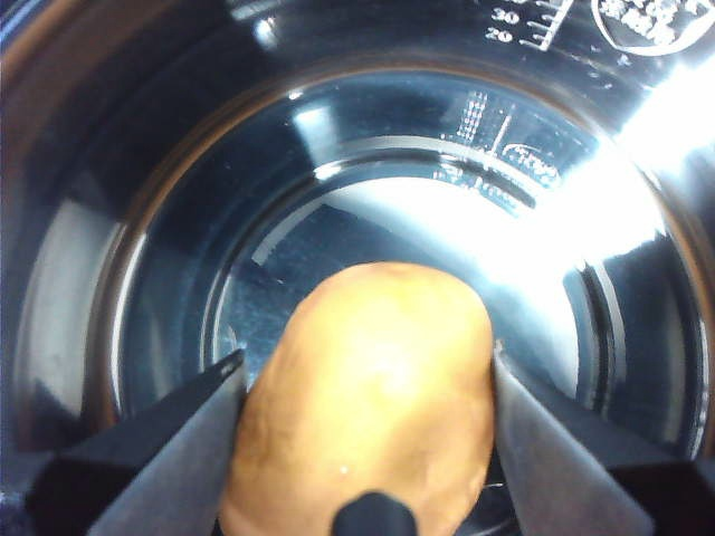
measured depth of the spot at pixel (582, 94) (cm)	14.0
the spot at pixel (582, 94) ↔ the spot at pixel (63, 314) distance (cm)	15.1
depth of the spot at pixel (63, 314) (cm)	13.0
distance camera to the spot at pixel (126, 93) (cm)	12.4
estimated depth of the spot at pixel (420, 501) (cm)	10.1
